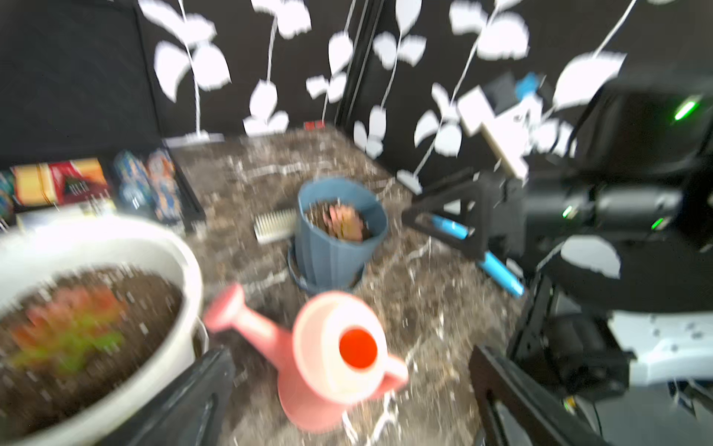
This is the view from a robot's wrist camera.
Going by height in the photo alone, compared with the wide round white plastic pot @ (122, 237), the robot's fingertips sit lower.
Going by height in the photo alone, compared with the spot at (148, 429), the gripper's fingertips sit higher.
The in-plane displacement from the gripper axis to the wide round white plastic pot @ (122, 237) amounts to 8.3 inches left and 1.3 inches down.
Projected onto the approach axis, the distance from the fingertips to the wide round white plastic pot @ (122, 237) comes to 5.4 inches.
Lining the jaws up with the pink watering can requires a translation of 0.6 inches left and 4.7 inches down.
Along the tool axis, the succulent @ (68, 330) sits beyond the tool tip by 2.8 inches.
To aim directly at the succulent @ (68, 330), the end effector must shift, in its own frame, down.
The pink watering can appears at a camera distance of 8.7 inches.
